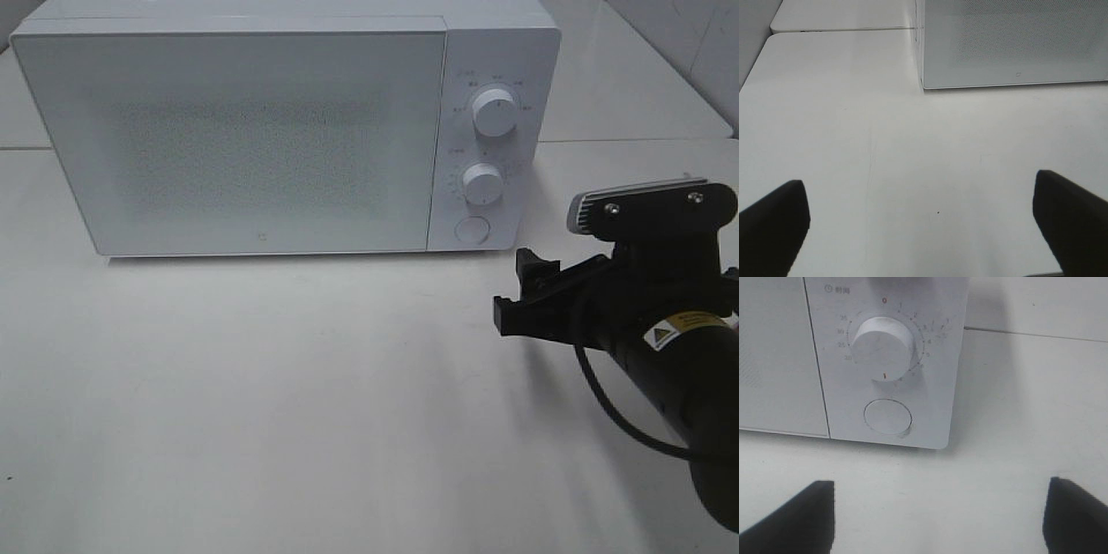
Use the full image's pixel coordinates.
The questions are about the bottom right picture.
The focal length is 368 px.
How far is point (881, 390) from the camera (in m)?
0.257
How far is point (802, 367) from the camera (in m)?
0.251
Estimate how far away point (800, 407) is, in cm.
27.3
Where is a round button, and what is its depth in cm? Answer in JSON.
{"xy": [888, 415], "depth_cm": 27.0}
